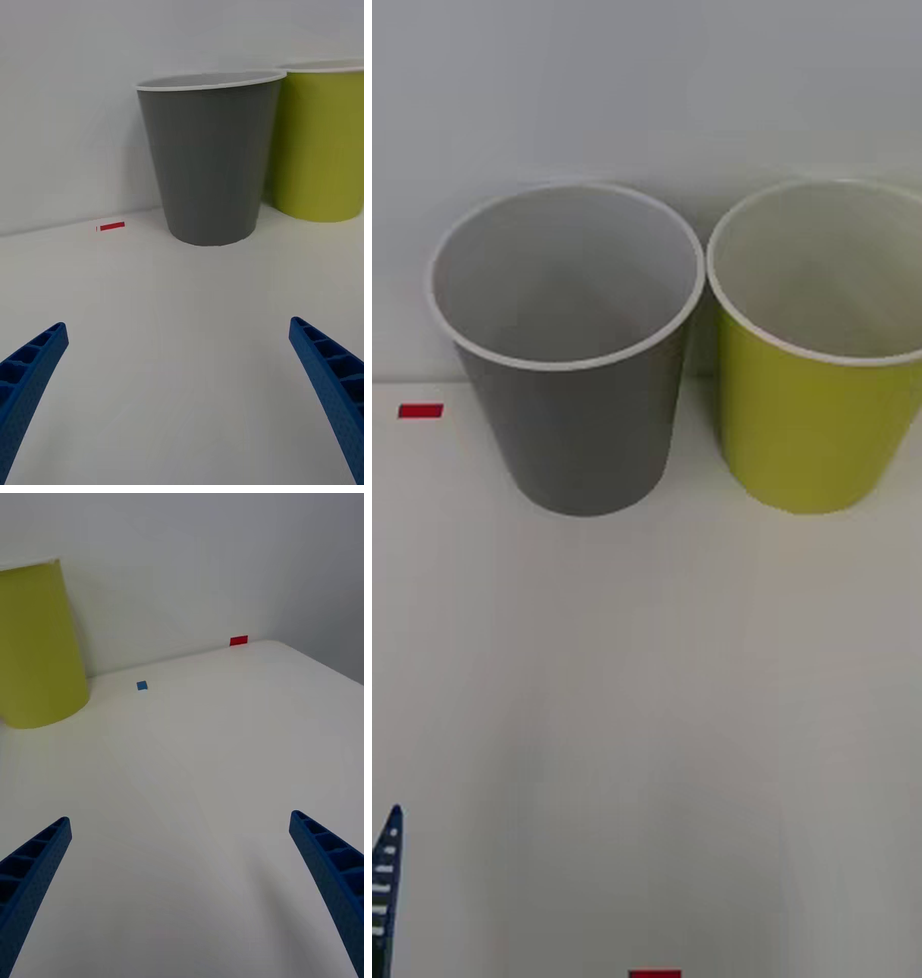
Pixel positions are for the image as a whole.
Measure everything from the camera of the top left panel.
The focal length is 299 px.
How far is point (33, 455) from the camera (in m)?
0.23
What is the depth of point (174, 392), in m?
0.27
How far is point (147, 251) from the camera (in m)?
0.47
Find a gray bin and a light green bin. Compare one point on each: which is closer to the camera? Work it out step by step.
Gray bin: pixel (208, 168), depth ≈ 39.1 cm
Light green bin: pixel (322, 143), depth ≈ 43.1 cm
Depths: 39.1 < 43.1
Closer: gray bin
